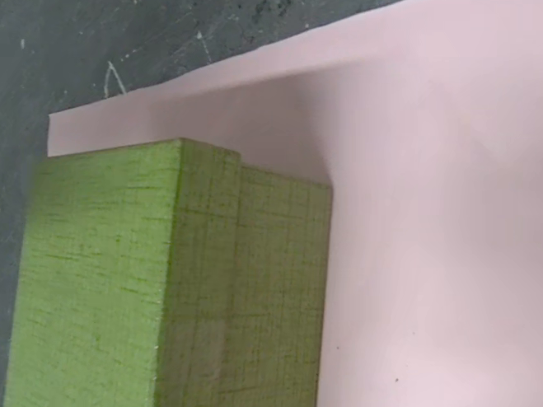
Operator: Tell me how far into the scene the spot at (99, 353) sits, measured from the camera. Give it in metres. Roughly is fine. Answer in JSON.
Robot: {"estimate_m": 0.21}
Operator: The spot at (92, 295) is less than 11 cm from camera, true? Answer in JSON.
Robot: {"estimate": false}
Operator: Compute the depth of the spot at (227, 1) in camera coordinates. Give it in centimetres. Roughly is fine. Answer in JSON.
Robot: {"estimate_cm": 32}
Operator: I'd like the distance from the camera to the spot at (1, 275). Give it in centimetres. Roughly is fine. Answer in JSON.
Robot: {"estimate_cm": 56}
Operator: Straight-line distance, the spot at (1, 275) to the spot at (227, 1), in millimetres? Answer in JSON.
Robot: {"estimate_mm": 363}
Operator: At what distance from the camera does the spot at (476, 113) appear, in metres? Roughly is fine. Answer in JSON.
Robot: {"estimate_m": 0.19}
